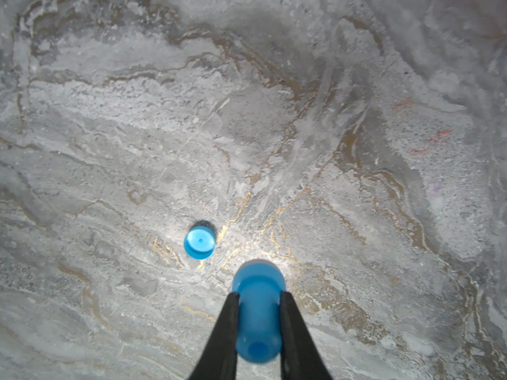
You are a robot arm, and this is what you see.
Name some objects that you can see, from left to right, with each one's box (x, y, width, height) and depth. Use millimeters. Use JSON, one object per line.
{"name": "blue plastic object", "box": [184, 226, 32, 34], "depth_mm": 187}
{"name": "blue plastic object", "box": [232, 260, 54, 103], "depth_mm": 94}

